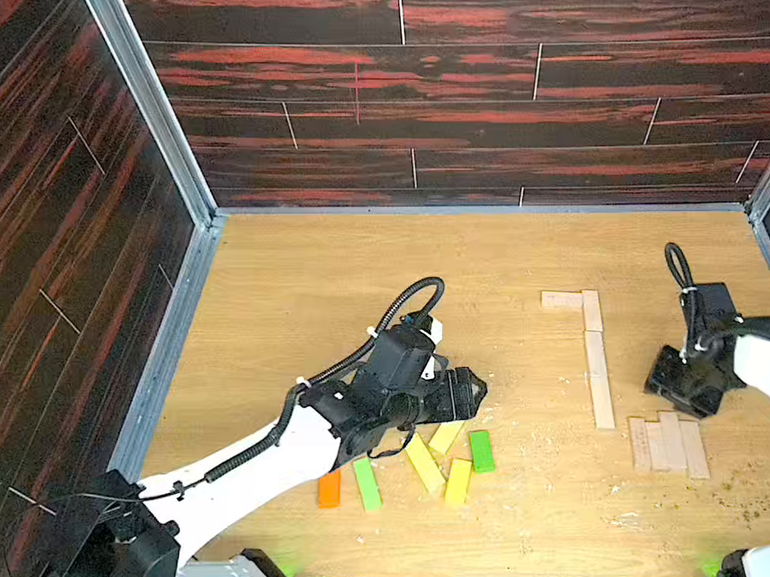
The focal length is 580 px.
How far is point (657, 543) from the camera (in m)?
0.817
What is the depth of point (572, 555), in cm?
81.3
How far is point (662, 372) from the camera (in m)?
0.826
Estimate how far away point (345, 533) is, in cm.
82.5
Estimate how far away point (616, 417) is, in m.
0.917
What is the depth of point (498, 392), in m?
0.951
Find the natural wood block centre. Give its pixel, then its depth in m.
(598, 367), 0.981 m
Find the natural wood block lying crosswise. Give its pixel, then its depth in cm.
(564, 299), 106.7 cm
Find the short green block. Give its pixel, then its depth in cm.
(481, 440), 90.0 cm
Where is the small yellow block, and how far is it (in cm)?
(457, 486), 85.1 cm
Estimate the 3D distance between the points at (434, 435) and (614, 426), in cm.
28.3
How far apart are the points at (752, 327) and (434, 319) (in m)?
0.389
